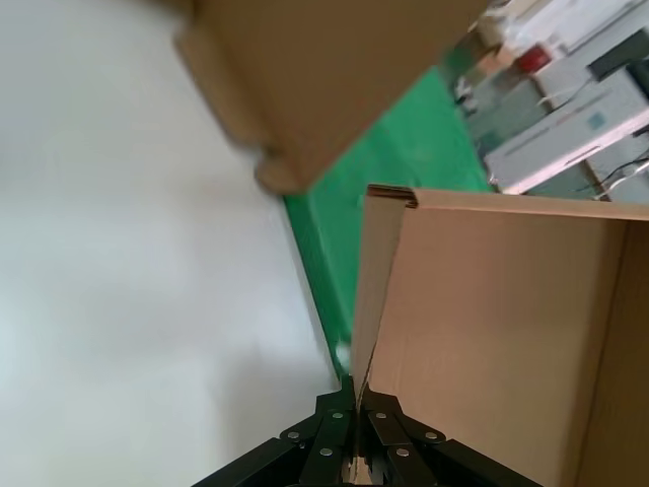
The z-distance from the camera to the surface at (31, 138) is 28.1 centimetres.
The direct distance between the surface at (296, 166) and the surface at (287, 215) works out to 4.9 centimetres.
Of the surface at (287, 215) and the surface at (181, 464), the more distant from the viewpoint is the surface at (287, 215).
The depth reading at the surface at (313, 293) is 38.0 centimetres.
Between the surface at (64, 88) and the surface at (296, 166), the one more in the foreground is the surface at (64, 88).
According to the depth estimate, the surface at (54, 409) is 22.3 centimetres from the camera.
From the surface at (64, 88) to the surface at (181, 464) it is 29.6 centimetres.
